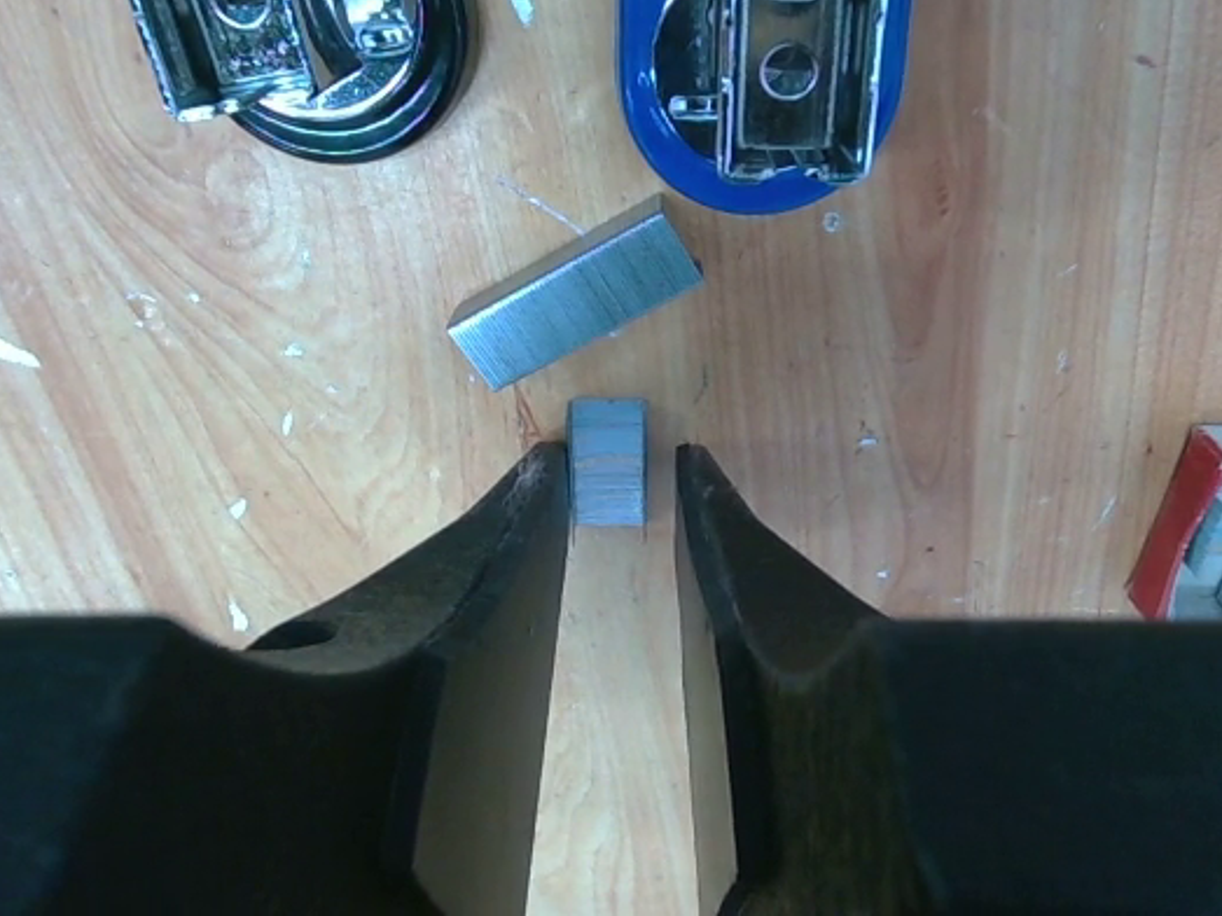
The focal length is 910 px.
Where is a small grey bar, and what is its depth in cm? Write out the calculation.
Pixel: (627, 267)
Opposite edges: (466, 354), (680, 238)
Span in the image = √((680 - 466)² + (354 - 238)²) = 243 px
True span ≈ 3.6 cm
Distance = focal length × true span / span in the image = 910 × 3.6 / 243 = 13.5 cm
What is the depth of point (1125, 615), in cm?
17.1
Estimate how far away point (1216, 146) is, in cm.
12.8
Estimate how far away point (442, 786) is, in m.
0.068
